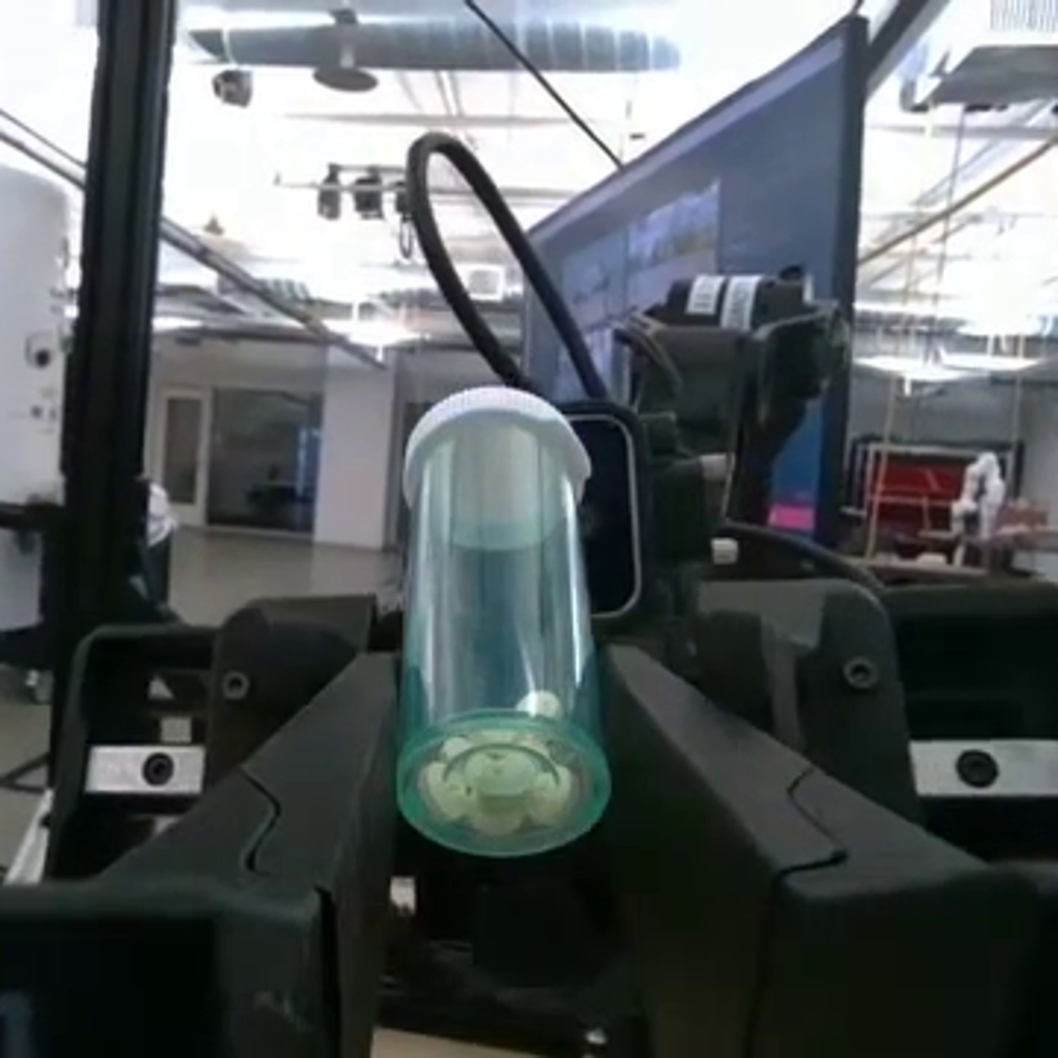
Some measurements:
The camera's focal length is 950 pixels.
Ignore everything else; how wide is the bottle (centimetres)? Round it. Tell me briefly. Roughly 2 cm.
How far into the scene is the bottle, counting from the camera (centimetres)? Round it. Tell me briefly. Around 9 cm.
